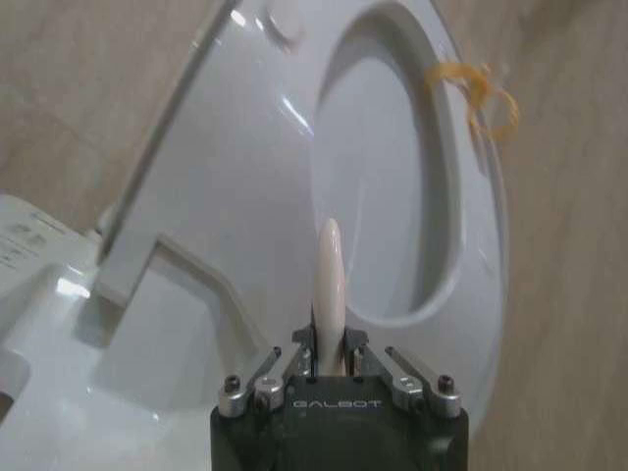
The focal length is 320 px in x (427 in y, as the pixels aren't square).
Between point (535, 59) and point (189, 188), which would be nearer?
point (189, 188)

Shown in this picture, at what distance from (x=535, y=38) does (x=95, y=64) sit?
43.51 inches

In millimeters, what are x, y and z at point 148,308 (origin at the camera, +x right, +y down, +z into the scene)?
(-123, 37, 229)

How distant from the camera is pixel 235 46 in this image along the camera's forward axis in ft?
0.781

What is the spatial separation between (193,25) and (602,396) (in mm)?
824

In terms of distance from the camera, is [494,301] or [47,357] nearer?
[47,357]

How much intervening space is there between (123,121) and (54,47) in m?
0.111

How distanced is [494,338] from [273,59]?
0.323 m

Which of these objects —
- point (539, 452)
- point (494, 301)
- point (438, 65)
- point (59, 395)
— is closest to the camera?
point (59, 395)

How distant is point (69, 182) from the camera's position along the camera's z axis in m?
0.471

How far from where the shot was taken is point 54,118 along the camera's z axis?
0.464m

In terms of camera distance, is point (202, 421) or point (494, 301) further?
point (494, 301)

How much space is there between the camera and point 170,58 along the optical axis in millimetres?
540

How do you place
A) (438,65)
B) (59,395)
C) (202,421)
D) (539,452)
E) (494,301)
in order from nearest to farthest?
(59,395) → (202,421) → (494,301) → (438,65) → (539,452)

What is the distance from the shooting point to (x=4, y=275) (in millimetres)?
194

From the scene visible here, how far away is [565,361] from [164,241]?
2.153ft

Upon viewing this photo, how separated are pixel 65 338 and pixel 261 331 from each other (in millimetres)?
134

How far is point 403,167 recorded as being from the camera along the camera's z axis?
16.21 inches

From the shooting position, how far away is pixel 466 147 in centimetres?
40.6

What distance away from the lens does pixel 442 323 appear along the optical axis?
32.6cm

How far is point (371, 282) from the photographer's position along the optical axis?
0.363 meters

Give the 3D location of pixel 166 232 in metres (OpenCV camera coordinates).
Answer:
(-0.109, -0.005, 0.227)

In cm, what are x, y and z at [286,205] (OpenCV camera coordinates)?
(-2.5, -2.0, 24.6)
